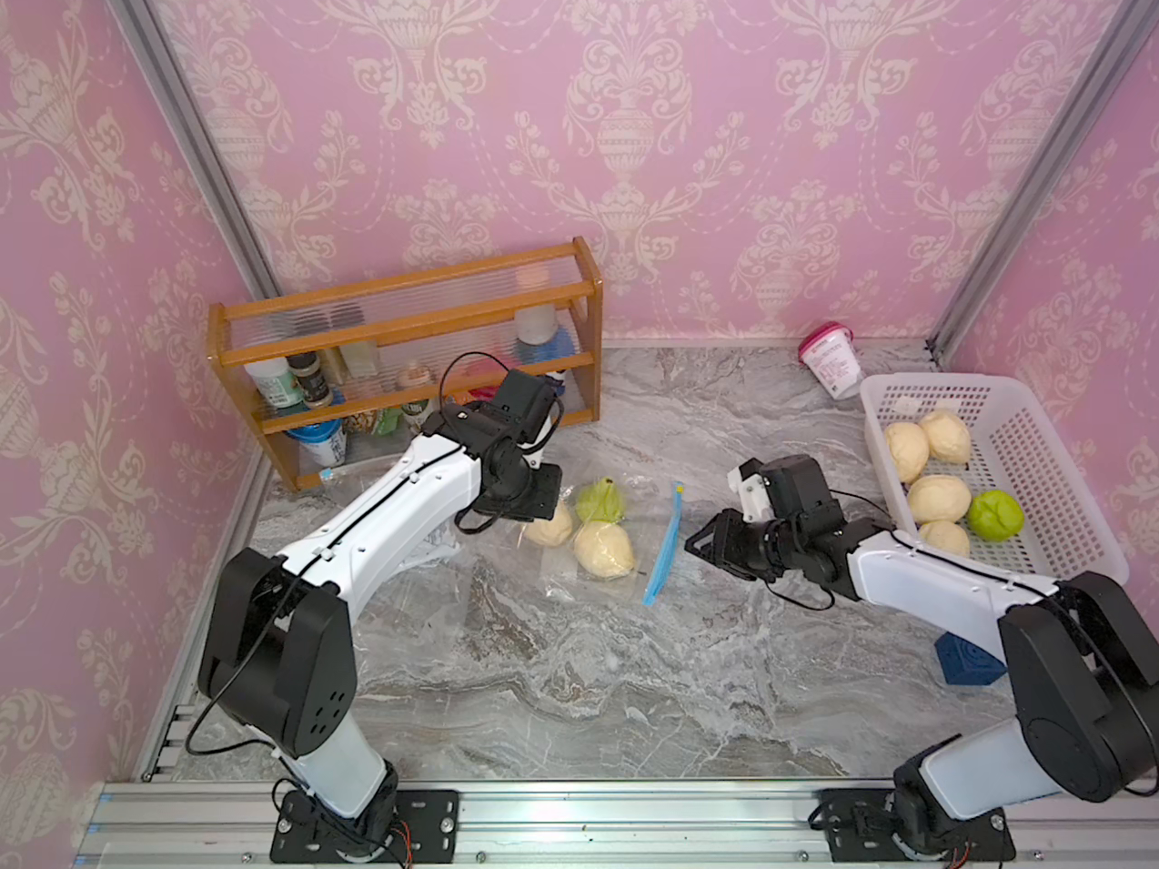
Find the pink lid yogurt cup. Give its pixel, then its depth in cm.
(827, 348), 113.5 cm
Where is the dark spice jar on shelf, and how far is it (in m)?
(306, 365), 0.887 m
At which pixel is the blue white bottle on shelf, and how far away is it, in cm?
(540, 338), 102.0 cm
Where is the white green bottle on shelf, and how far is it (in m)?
(274, 380), 0.904 m
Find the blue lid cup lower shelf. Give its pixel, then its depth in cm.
(325, 442), 97.7 cm
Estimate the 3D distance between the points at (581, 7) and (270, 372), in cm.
60.6
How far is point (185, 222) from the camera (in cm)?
92.8
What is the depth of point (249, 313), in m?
0.862
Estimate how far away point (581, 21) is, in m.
0.836
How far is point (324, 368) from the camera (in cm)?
91.9
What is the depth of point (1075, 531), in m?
0.909
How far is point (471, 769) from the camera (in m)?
0.793
